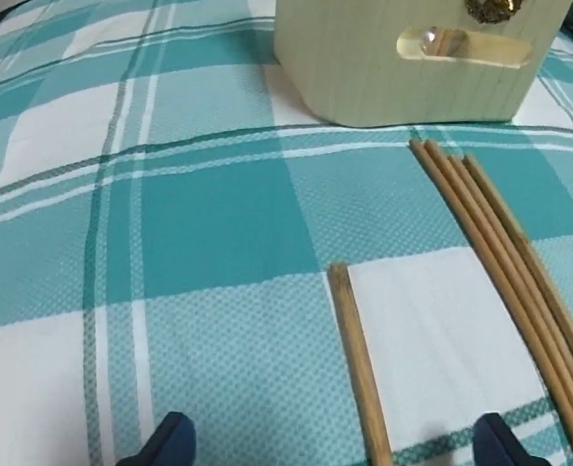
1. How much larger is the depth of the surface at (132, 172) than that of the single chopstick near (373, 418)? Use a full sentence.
From the viewpoint, the surface at (132, 172) is farther than the single chopstick near (373, 418) by approximately 7.4 centimetres.
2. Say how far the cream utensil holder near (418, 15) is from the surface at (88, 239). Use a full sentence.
The distance from the cream utensil holder near (418, 15) to the surface at (88, 239) is 18.6 centimetres.
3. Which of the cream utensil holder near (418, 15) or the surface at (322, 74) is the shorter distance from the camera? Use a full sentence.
Looking at the cream utensil holder near (418, 15) and the surface at (322, 74), the camera sits closer to the cream utensil holder near (418, 15).
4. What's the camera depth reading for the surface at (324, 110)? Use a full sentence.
The depth of the surface at (324, 110) is 21.7 centimetres.
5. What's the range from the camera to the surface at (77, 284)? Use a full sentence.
The range from the camera to the surface at (77, 284) is 15.2 centimetres.
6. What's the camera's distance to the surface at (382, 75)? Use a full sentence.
The distance from the camera to the surface at (382, 75) is 19.3 centimetres.
